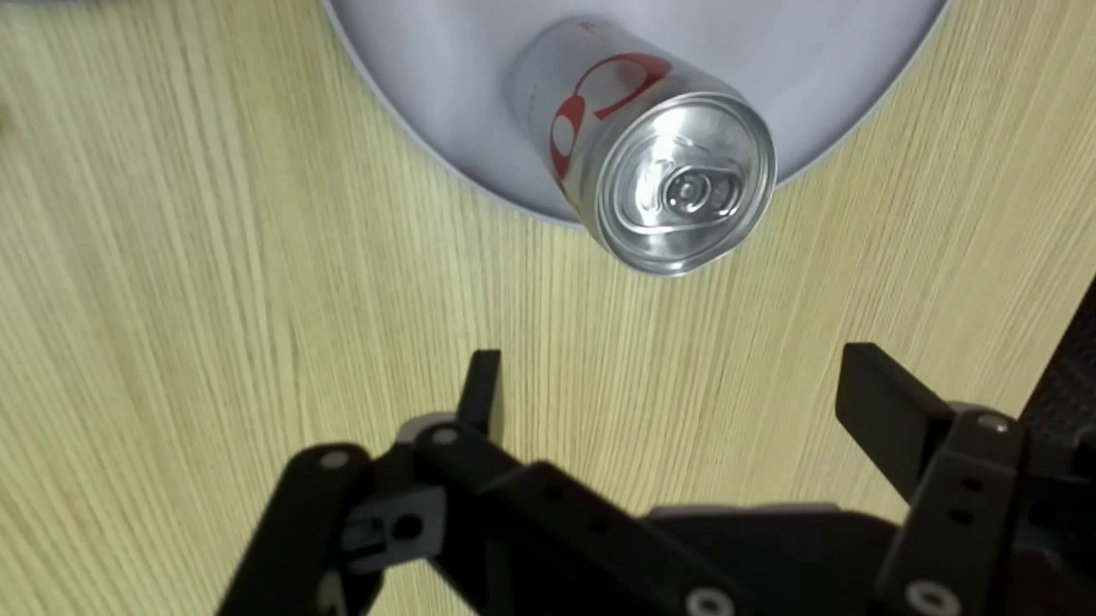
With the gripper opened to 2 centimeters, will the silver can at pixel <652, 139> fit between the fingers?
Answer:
no
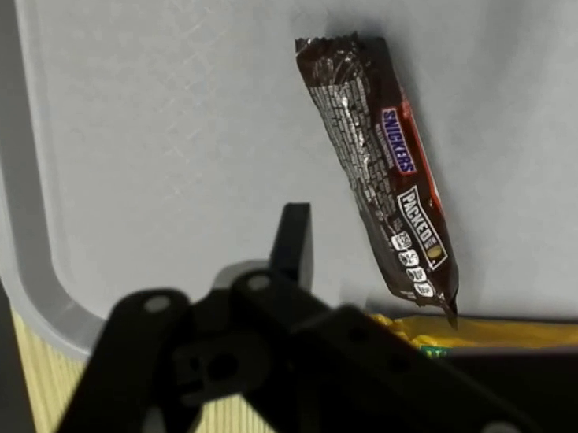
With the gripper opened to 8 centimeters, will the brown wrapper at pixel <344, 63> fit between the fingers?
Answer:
yes
